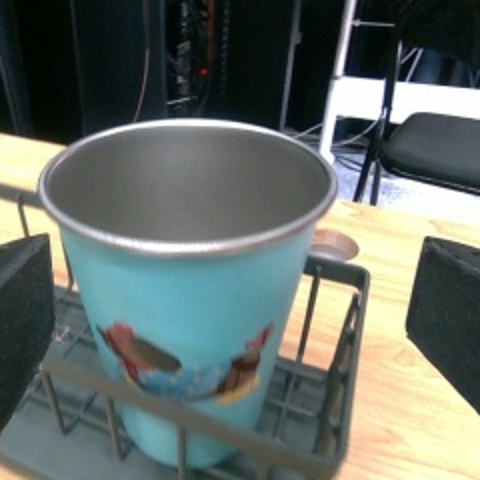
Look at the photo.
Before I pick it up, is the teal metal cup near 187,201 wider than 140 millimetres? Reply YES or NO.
NO.
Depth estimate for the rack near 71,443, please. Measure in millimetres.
204
